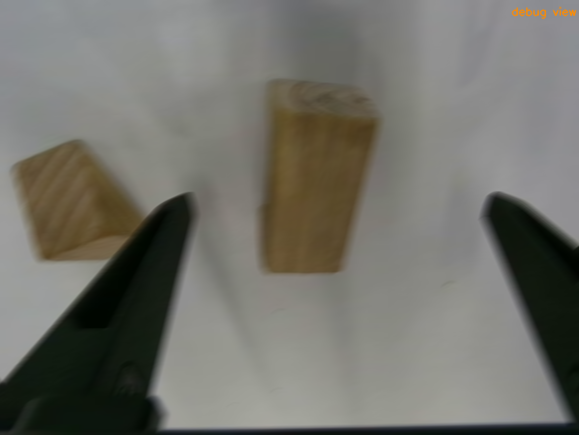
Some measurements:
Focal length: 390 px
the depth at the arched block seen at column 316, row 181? 11.9 cm
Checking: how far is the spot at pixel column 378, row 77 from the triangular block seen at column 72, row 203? 11.1 cm
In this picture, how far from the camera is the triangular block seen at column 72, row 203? 13.3 cm
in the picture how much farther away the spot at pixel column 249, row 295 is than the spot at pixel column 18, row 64 7.1 cm
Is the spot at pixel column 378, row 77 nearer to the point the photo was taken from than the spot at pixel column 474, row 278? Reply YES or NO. YES
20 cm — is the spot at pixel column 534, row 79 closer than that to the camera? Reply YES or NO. YES
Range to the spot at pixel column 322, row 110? 11.0 cm
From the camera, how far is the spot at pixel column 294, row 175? 11.7 cm
